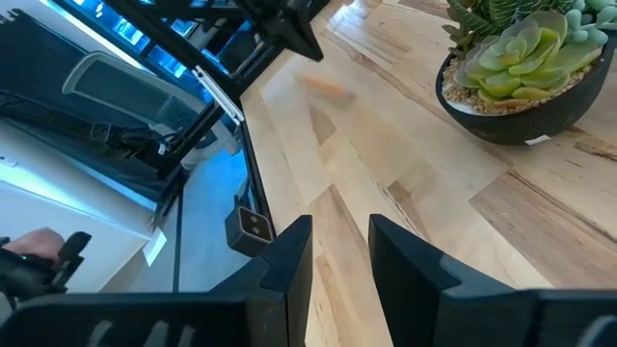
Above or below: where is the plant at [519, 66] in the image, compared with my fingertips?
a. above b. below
a
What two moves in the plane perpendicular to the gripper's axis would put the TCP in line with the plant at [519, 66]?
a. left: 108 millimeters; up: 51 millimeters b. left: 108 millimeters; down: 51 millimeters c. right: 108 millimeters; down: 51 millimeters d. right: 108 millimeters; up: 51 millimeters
d
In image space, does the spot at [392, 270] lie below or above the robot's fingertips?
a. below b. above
a
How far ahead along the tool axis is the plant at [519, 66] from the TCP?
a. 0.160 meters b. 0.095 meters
b
